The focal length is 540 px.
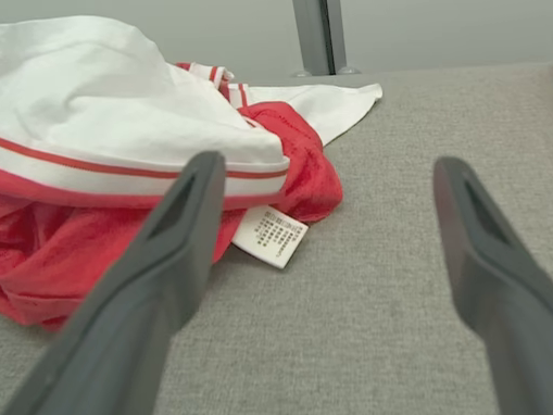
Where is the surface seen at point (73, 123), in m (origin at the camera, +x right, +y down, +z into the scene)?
(-0.085, -0.036, 0.229)

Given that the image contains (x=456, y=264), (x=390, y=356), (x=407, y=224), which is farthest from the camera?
(x=407, y=224)

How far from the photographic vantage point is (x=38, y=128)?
22.8 cm

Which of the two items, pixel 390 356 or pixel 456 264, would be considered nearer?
pixel 456 264

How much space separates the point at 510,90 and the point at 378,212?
17.1 centimetres

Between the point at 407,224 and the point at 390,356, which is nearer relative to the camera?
the point at 390,356

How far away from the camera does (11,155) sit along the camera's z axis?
22.5 cm

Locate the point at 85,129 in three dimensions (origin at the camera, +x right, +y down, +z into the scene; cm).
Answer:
(-7.9, -3.3, 22.6)

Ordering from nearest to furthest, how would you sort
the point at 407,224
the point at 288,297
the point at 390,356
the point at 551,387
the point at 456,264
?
the point at 551,387 < the point at 456,264 < the point at 390,356 < the point at 288,297 < the point at 407,224

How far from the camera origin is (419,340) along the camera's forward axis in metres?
0.216

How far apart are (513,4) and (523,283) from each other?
2.179 feet

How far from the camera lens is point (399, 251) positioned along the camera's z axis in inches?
9.95

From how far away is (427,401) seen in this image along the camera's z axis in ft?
0.651

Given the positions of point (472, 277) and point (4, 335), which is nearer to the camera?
point (472, 277)

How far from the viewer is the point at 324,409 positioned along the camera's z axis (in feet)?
0.670

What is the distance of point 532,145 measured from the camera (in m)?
0.300

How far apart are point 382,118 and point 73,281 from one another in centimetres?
22.1

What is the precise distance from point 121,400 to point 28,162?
0.588 ft

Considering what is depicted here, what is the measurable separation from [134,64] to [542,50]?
599 mm

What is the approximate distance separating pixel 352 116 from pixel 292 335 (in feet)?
0.592

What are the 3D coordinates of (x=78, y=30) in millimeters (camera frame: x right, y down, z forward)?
(-91, -82, 246)

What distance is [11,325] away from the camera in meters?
0.266

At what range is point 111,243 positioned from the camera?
0.761ft
